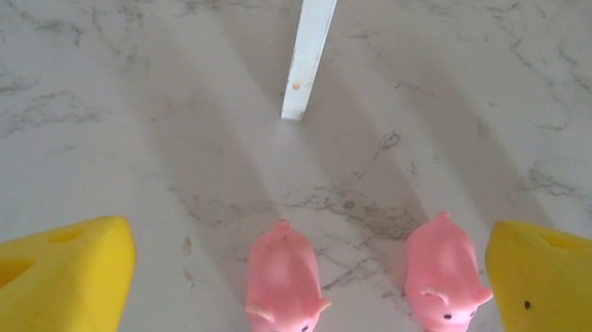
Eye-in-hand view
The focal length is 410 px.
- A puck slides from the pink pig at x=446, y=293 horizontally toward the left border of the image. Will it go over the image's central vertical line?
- yes
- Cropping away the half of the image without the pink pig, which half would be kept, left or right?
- right
